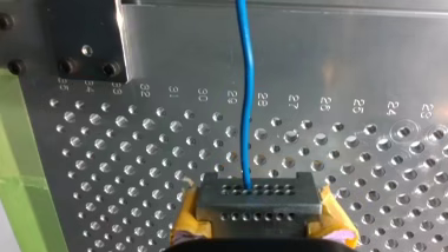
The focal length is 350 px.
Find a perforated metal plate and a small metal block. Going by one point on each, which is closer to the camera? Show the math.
Perforated metal plate: pixel (377, 111), depth ~ 22.0 cm
Small metal block: pixel (268, 211), depth ~ 11.8 cm
Compare the depths: 11.8 < 22.0
Answer: small metal block
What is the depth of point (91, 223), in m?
0.30
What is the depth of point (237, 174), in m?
0.26
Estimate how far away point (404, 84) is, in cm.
21.0
